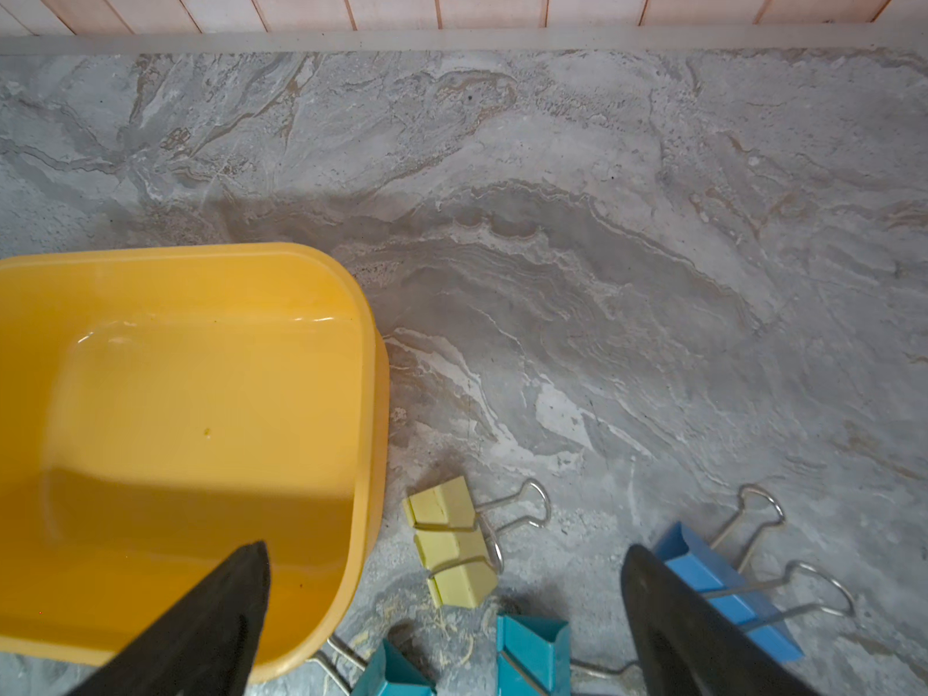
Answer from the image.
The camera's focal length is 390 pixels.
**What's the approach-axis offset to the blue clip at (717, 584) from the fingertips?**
4.2 centimeters

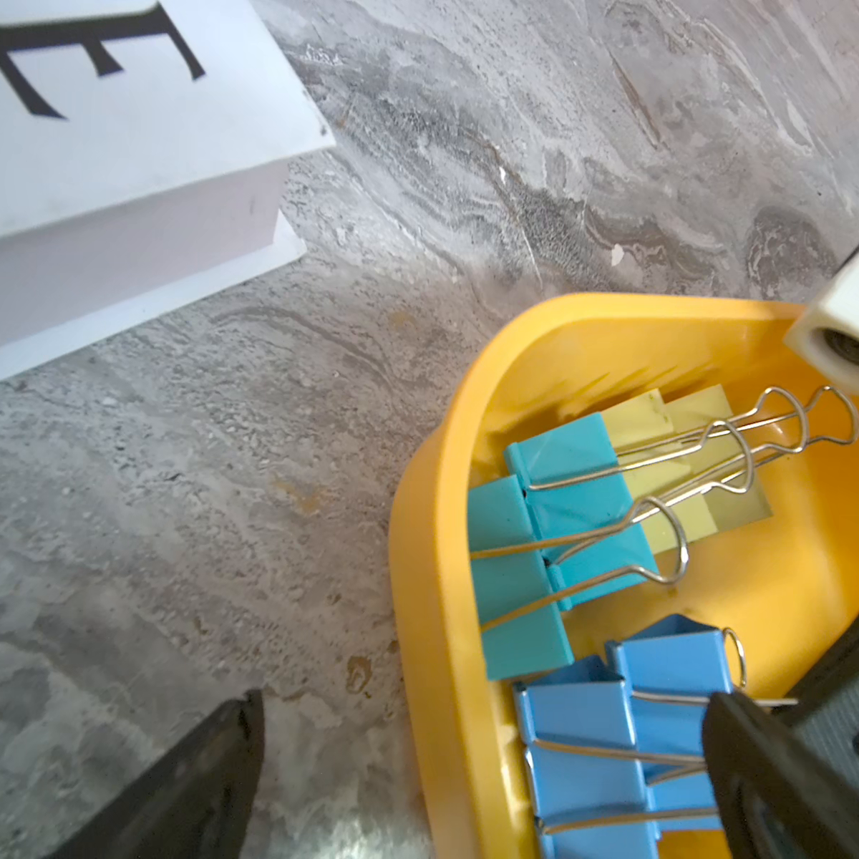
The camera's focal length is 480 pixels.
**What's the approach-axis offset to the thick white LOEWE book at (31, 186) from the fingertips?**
2.4 centimeters

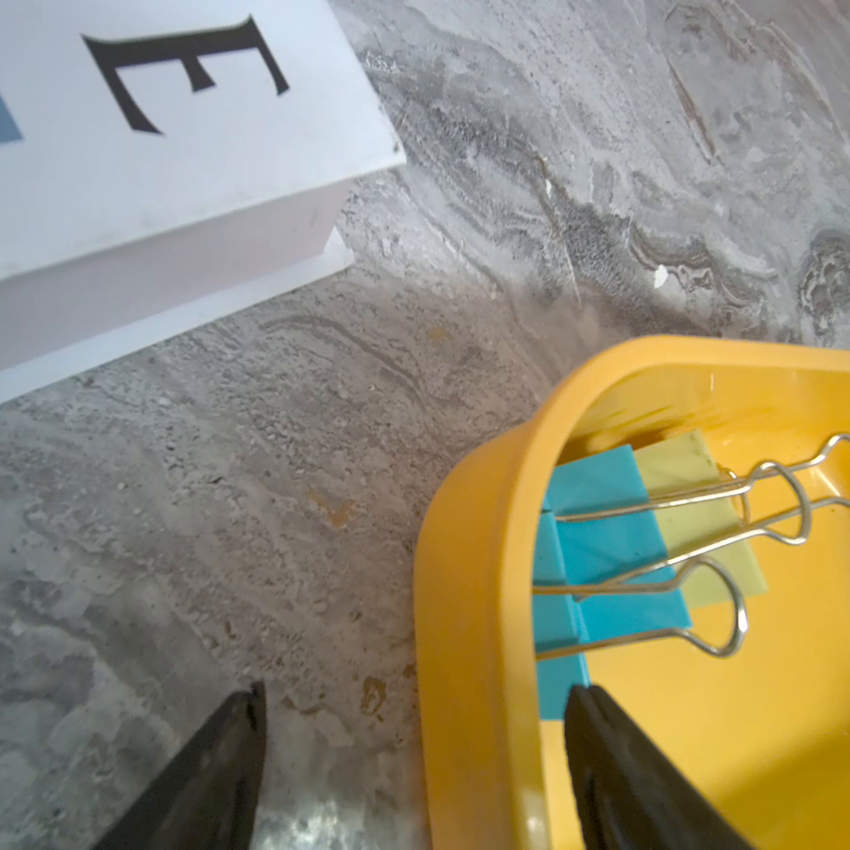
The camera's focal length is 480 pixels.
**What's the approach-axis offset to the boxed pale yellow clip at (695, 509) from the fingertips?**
5.4 centimeters

